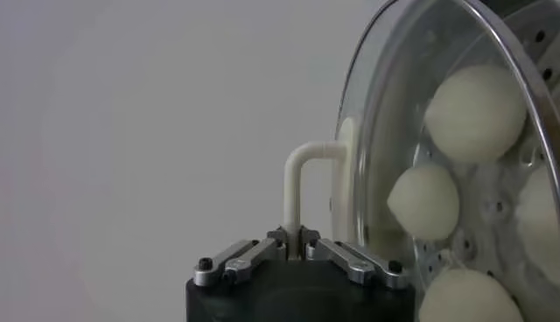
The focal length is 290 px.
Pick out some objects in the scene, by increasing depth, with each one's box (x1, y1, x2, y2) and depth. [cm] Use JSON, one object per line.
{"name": "white steamed bun", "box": [424, 66, 526, 163], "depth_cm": 19.0}
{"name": "white steamed bun", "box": [388, 163, 459, 241], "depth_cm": 25.0}

